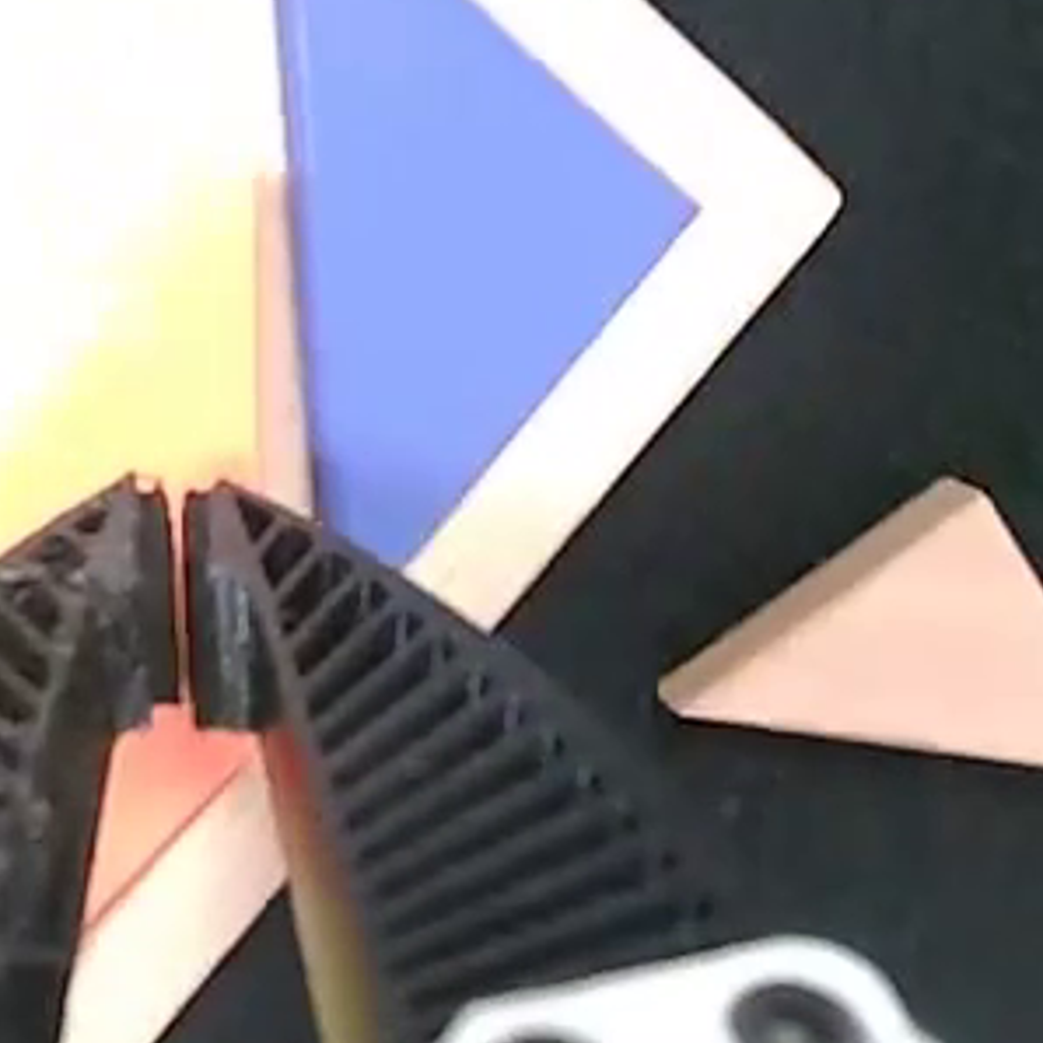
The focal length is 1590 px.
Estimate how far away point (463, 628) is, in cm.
11.1
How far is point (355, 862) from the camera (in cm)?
9.2
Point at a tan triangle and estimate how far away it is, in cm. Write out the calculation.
Pixel: (925, 638)
Edges: (906, 748), (942, 481)
Apparent size = √((942 − 906)² + (748 − 481)²) = 269 px
Actual size ≈ 2.6 cm
Distance = focal length × actual size / apparent size = 1590 × 2.6 / 269 = 15.4 cm
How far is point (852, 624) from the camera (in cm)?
14.9
